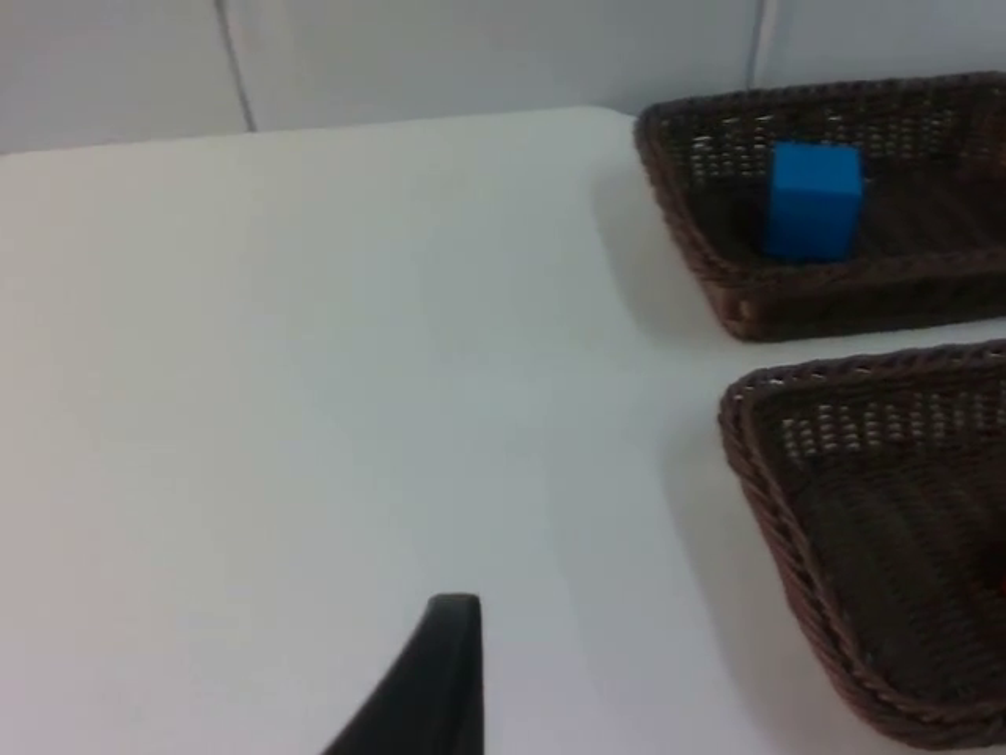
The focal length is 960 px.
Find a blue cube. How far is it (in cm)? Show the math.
Position in the image: (815, 200)
Opposite edges: (771, 200), (860, 206)
Size in the image = √((860 − 771)² + (206 − 200)²) = 89 px
Real size ≈ 5.1 cm
Distance from the camera = focal length × real size / size in the image = 960 × 5.1 / 89 = 55.0 cm
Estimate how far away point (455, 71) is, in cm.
73.3
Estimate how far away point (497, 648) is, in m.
0.44
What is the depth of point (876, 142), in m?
0.66
